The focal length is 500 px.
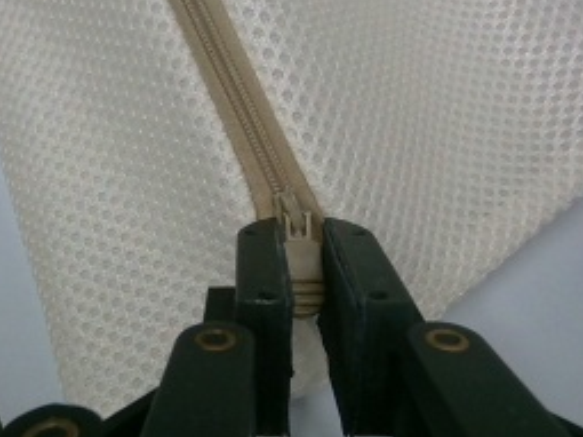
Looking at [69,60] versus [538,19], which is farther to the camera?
[538,19]

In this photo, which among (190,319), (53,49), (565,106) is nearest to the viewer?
(190,319)

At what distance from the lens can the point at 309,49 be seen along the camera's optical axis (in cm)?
11.3

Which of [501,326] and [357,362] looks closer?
[357,362]

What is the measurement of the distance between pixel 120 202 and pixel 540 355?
112 millimetres

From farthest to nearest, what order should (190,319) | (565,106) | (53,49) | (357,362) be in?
(565,106) > (53,49) > (190,319) > (357,362)

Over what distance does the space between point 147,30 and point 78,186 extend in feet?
0.126

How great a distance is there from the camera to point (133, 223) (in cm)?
10.6

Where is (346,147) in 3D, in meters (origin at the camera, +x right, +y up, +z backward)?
(0.013, 0.018, -0.126)

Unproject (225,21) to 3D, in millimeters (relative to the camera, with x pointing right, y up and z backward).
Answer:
(-14, 42, -105)

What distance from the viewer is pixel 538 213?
13.9 centimetres

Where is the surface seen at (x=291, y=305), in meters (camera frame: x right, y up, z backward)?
(0.000, -0.013, -0.076)

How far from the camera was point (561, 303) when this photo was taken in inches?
5.37

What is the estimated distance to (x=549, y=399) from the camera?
0.128m

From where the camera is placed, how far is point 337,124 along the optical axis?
0.122 metres

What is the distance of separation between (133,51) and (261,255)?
0.060 metres

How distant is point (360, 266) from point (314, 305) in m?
0.016

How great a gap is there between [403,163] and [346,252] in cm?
5.8

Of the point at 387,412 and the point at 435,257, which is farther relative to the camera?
the point at 435,257

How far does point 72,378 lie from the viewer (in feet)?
0.331

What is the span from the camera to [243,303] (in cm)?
7.4

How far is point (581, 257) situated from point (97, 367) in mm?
128

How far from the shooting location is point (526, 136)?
146mm
